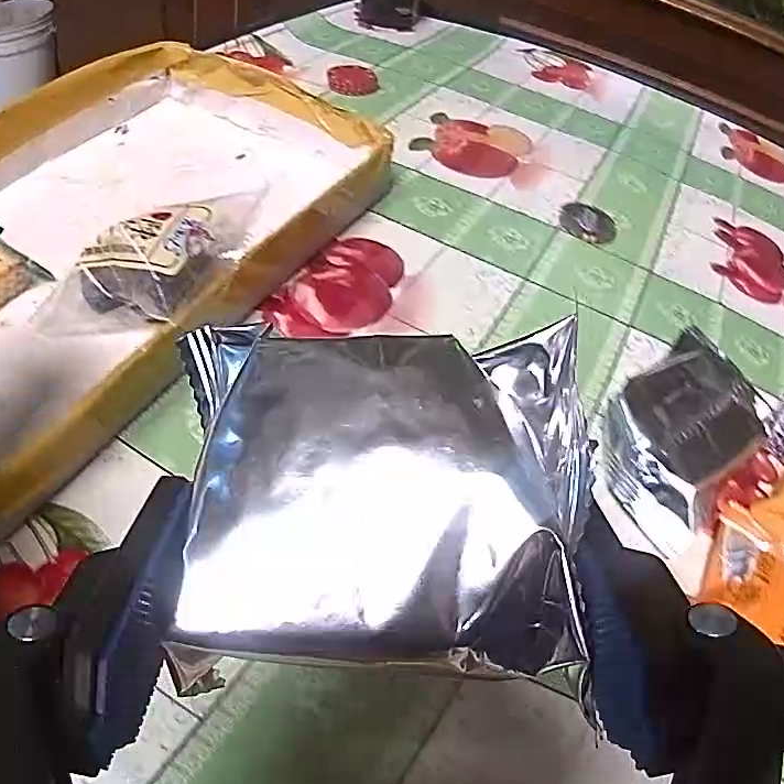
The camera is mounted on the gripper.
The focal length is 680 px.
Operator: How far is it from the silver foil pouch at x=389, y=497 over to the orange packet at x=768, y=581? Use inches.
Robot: 7.5
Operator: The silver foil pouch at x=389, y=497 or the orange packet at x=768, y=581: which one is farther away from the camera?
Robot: orange packet
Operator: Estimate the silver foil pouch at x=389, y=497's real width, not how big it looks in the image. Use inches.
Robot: 2.5
